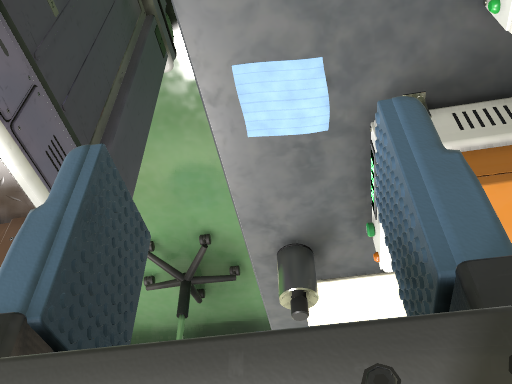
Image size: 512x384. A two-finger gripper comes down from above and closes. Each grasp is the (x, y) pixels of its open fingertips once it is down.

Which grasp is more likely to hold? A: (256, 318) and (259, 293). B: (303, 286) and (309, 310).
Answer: B

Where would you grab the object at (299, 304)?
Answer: [[275, 298], [320, 292]]

